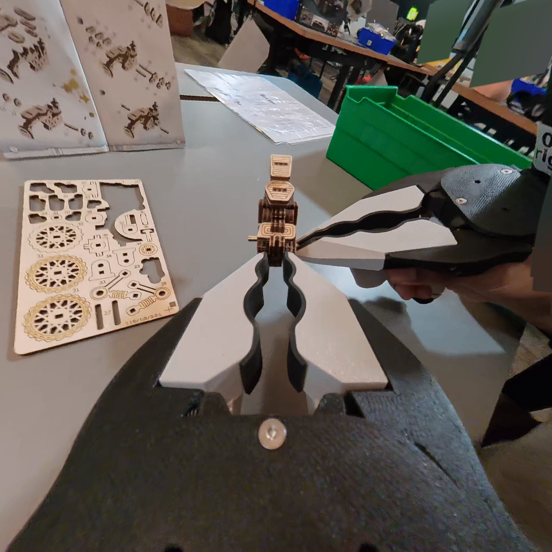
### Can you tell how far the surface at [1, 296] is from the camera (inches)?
Maybe 6.0 in.

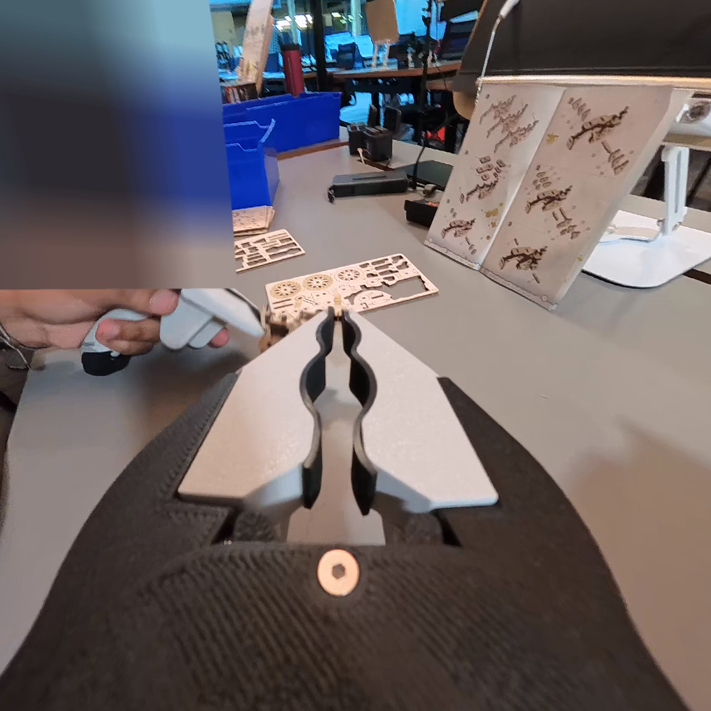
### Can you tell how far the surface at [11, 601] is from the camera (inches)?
Maybe 6.5 in.

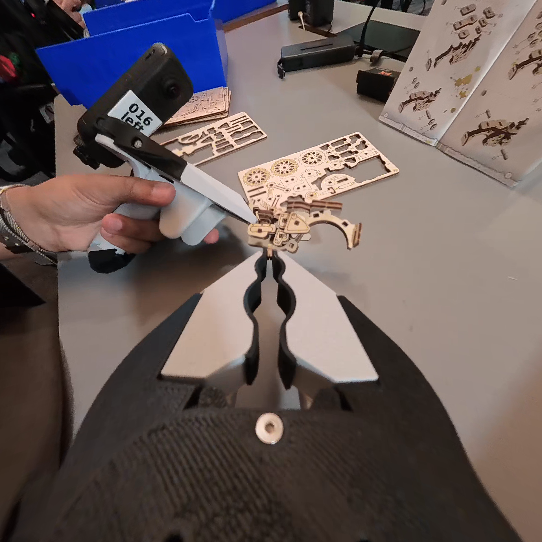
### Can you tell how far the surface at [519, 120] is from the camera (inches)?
Maybe 7.9 in.

